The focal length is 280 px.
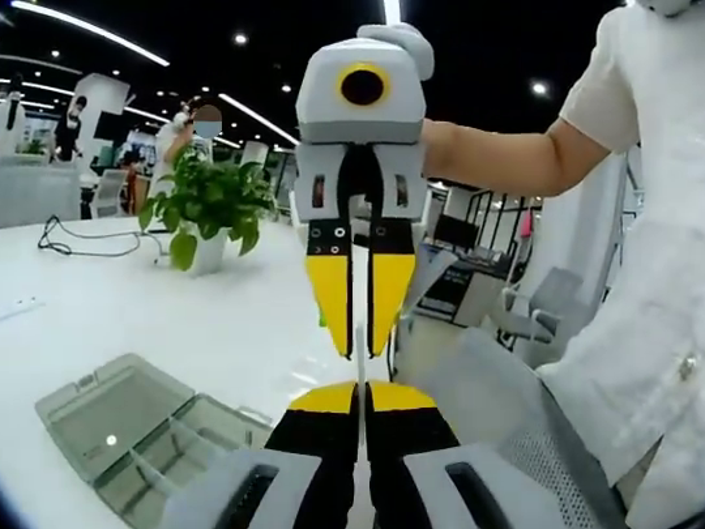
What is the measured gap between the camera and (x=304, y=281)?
813 mm

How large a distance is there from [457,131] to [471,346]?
9.55 inches

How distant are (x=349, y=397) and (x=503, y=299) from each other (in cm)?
249.7

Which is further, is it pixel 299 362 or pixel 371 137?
pixel 299 362

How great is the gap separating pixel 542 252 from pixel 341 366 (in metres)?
2.653

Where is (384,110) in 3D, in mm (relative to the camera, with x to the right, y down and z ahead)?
(18, -88, 139)

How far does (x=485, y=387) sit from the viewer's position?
0.236m

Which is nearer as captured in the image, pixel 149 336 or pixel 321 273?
pixel 321 273

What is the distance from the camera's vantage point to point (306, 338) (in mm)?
484

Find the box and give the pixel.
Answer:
(132, 439)

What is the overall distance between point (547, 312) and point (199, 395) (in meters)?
2.269

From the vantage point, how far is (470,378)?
0.262 metres

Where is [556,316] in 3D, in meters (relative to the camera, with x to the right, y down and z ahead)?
(1.558, 0.409, 1.654)

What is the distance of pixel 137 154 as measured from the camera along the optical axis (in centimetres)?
349.9

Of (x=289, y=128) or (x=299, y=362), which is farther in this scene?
(x=289, y=128)

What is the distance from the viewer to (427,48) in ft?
0.418

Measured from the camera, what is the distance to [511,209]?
401.2 cm

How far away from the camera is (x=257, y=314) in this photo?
0.521 metres
